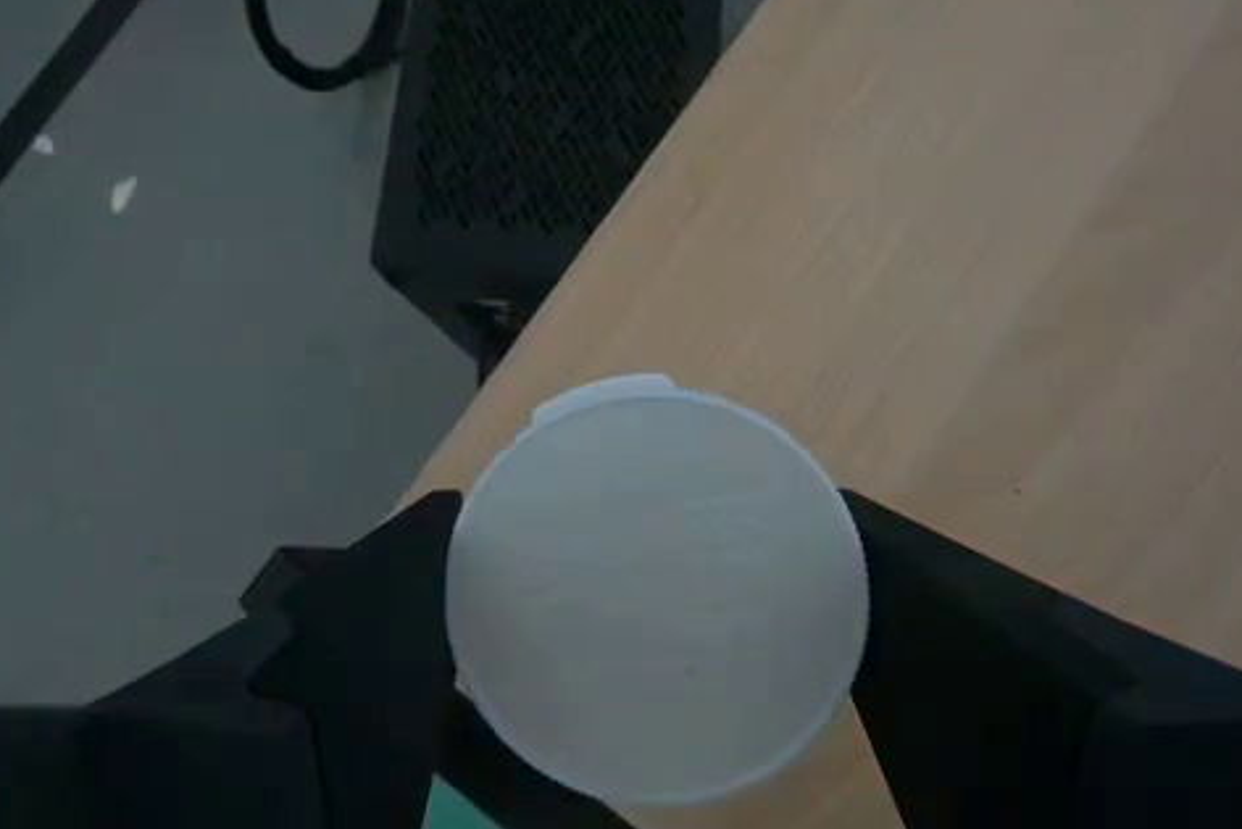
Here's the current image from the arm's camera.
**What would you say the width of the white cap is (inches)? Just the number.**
1.7

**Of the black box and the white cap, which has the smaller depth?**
white cap

